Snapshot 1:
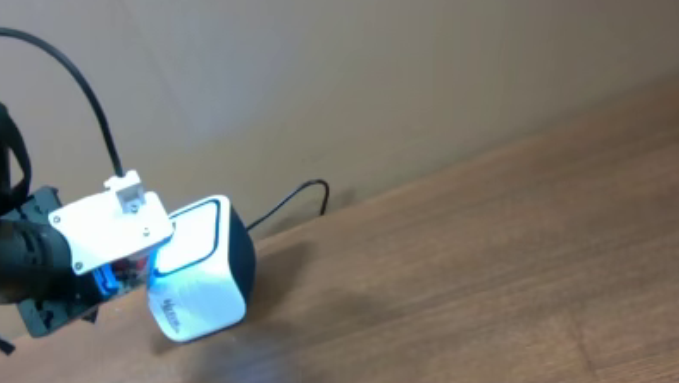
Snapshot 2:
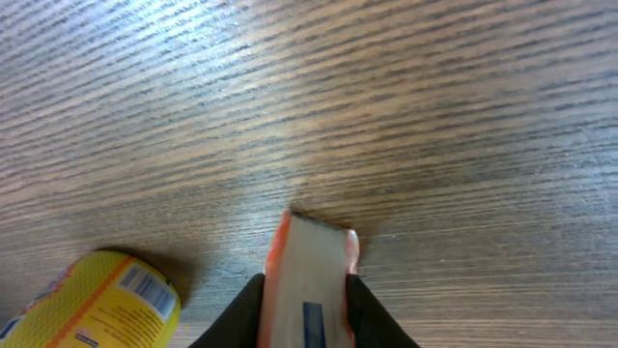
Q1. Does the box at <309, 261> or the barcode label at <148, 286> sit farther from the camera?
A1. barcode label

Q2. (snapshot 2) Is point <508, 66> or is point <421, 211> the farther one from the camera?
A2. point <421, 211>

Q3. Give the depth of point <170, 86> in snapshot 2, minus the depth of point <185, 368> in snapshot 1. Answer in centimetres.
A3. -39.7

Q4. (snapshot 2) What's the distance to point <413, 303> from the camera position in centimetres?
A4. 12.2

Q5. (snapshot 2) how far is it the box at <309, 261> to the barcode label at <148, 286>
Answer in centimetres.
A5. 8.3

